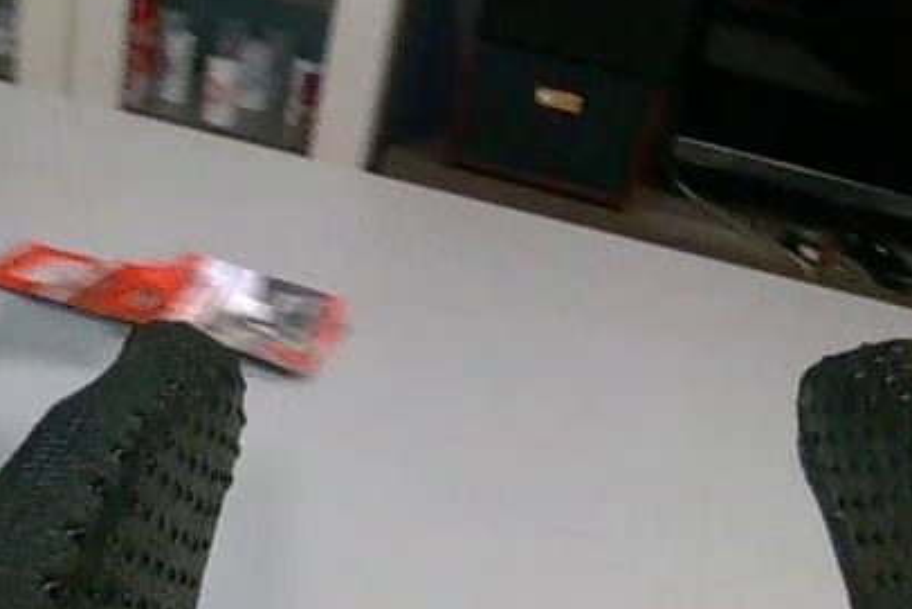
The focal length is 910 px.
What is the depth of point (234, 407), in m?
0.101
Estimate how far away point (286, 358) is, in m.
0.361
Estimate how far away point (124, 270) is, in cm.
39.6
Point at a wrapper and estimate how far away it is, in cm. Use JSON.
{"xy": [162, 286], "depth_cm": 38.7}
